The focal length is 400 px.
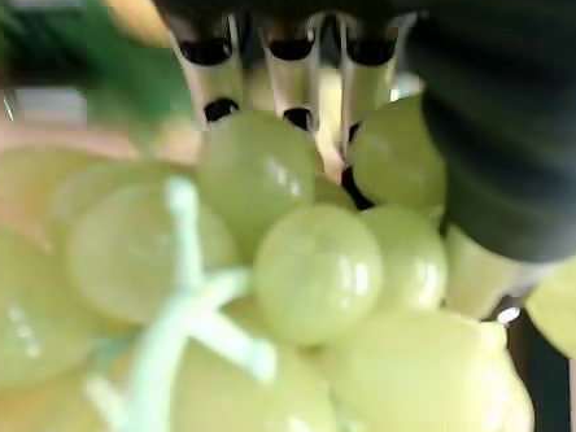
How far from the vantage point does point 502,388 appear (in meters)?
0.07

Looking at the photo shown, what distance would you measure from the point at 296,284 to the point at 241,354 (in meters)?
0.01

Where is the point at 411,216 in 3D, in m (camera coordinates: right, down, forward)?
(0.026, 0.000, 0.082)

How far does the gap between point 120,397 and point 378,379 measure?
5.5cm

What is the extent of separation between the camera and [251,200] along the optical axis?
0.08 metres

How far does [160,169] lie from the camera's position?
0.10 meters

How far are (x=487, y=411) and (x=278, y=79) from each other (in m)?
0.11

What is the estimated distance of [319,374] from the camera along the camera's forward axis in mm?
74

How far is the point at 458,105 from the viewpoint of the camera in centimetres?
5.9

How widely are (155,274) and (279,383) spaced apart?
29 millimetres

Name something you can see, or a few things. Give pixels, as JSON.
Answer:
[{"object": "grapes", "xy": [312, 275]}]

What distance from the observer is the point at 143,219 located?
0.08 metres

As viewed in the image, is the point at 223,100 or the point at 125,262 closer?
the point at 125,262

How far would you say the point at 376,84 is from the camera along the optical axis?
0.12 m

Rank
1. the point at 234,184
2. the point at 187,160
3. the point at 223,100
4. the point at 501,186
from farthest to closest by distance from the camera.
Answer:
the point at 187,160
the point at 223,100
the point at 234,184
the point at 501,186

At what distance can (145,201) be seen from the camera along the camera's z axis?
7.9 centimetres

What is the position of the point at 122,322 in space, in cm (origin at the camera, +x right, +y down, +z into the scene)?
(-3.4, 2.3, 8.9)

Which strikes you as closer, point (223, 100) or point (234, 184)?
point (234, 184)
